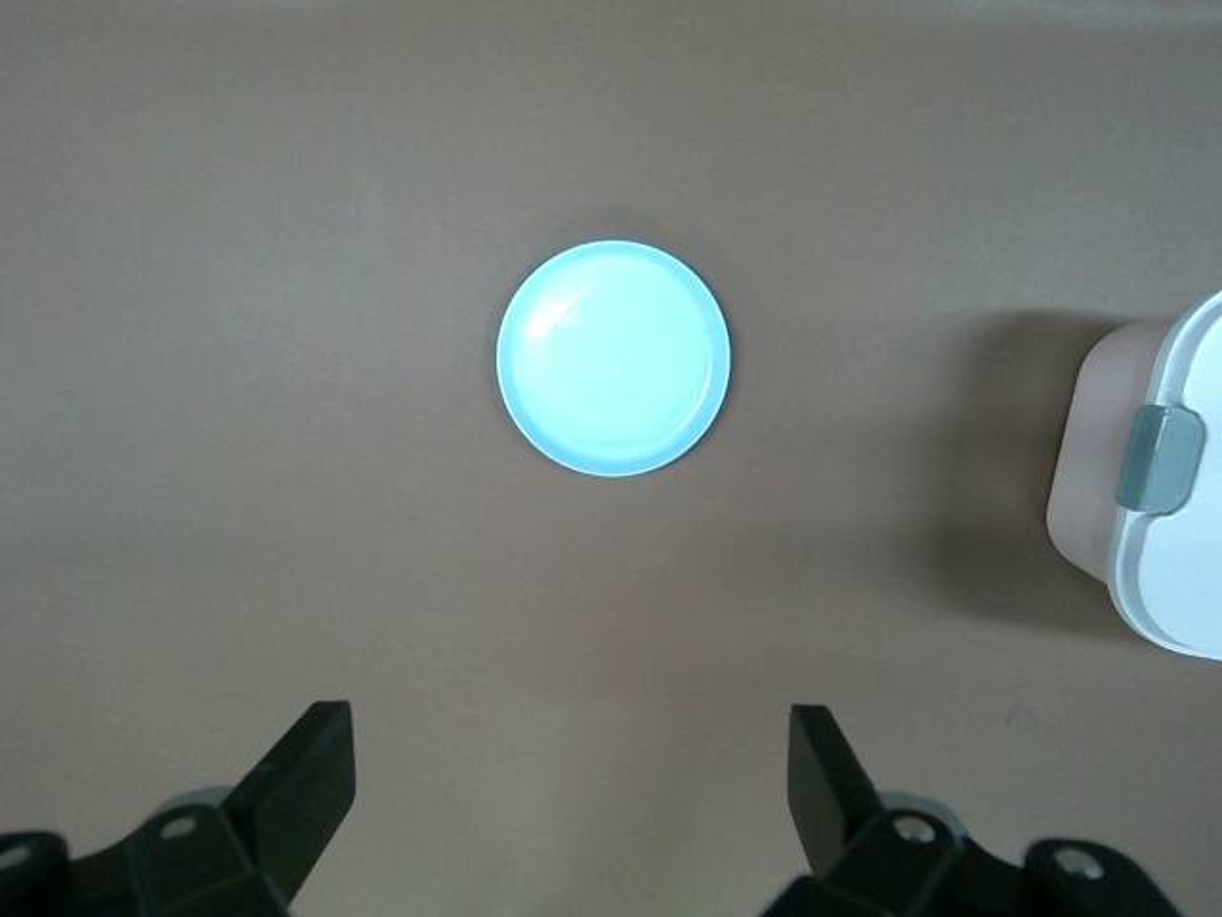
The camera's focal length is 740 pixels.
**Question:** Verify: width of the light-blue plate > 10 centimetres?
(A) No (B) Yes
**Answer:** (B) Yes

